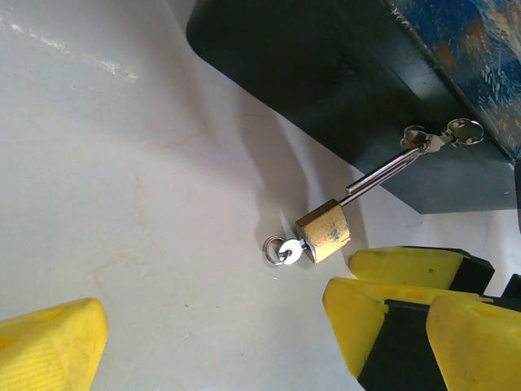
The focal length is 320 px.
Gripper needs to go left or right to reach the small metal hasp at (423, 140)? Answer: right
Please tell me if, in the camera image, the end effector must shift up or down to be aimed at the small metal hasp at (423, 140). Answer: up
Left or right of the gripper: the key at (286, 252)? Answer: right
